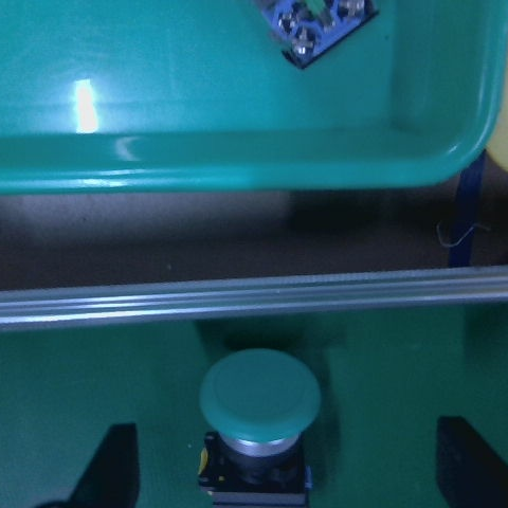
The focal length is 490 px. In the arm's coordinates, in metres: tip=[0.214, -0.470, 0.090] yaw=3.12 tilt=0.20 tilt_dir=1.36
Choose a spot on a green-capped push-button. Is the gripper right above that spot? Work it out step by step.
Green-capped push-button: pixel (260, 396)
Going straight down, the gripper lands at: (284, 429)
Offset right in the picture ≈ -0.007 m
Offset up in the picture ≈ 0.007 m
Picture right, in the arm's axes = (cos(yaw), sin(yaw)) = (cos(3.12), sin(3.12)) = (-1.000, 0.022)
Picture up, in the arm's axes = (-sin(yaw), cos(yaw)) = (-0.022, -1.000)
Move = offset right × picture right + offset up × picture up = -0.007 × (-1.000, 0.022) + 0.007 × (-0.022, -1.000) = (0.007, -0.007) m
New position = tip + move = (0.214, -0.470) + (0.007, -0.007) = (0.221, -0.477) m
Distance to move = √(0.007² + (-0.007)²) = 0.010 m
Lined up (within 0.02 m)? 0.010 < 0.02, so yes
